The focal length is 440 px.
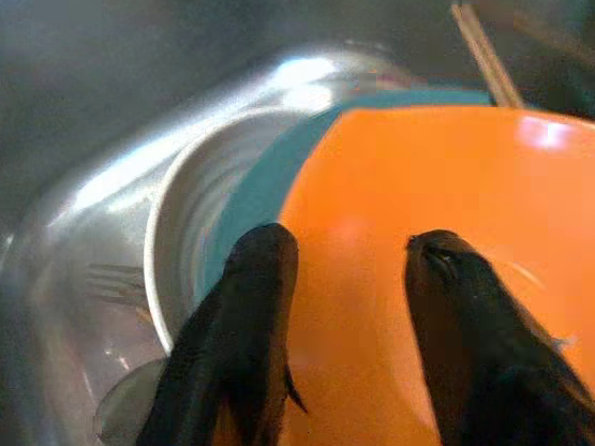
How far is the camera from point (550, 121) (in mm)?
176

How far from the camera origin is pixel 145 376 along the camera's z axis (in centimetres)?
22.2

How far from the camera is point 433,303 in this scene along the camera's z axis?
3.24 inches

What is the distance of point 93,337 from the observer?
9.61 inches

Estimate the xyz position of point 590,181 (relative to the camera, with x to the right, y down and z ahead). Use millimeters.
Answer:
(125, -18, 179)

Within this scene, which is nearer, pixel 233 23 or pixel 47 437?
pixel 47 437

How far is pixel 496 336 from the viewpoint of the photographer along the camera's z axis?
0.210 ft

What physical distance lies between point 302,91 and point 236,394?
0.28 metres

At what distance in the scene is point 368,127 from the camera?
0.565 feet

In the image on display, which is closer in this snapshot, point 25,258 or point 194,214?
point 194,214

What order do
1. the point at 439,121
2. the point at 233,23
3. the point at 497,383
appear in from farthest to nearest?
the point at 233,23, the point at 439,121, the point at 497,383

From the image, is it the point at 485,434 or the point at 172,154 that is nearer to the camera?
the point at 485,434

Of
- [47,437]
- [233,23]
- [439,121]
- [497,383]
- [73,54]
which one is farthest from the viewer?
[233,23]

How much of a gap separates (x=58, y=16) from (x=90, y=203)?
0.11 metres

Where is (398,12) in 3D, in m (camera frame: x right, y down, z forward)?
(0.067, -0.141, 0.282)

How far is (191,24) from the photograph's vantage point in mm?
273

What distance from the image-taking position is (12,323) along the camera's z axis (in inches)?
9.48

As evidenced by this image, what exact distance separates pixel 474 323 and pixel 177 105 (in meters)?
0.28

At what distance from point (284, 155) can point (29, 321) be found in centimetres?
17.6

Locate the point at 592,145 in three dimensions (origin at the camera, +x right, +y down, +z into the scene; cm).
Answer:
(12.4, -3.3, 17.5)

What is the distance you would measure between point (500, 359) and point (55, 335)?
0.25m

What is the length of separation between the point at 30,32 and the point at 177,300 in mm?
170

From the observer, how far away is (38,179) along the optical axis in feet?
0.87
